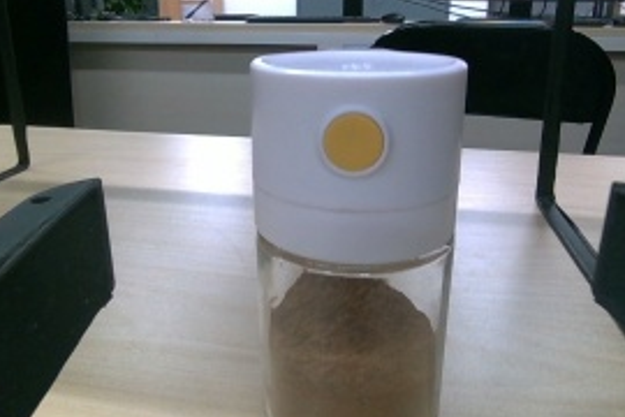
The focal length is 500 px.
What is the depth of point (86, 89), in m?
1.758
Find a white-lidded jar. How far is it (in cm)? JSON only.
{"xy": [357, 110], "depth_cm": 11.5}
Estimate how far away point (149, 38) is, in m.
1.642
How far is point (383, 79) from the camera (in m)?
0.114
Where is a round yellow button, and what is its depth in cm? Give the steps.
Location: (355, 140)
Edge pixels: (332, 121), (375, 163)
Apparent size = sqrt((375 - 332)^2 + (163 - 121)^2) = 60 px
Physical size ≈ 1.4 cm
Distance = focal length * physical size / apparent size = 500 * 1.4 / 60 = 11.7 cm
